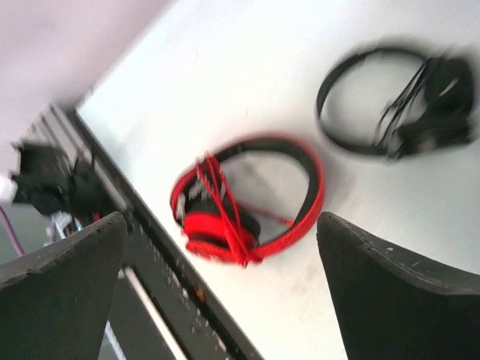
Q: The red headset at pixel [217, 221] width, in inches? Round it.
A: That'd be about 7 inches.
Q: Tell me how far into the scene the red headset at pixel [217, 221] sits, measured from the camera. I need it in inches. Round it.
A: 14 inches, roughly.
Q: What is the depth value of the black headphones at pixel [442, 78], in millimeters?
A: The depth is 317 millimeters.
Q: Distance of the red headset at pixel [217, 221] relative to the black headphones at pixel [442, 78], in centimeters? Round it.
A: Close to 27 centimeters.
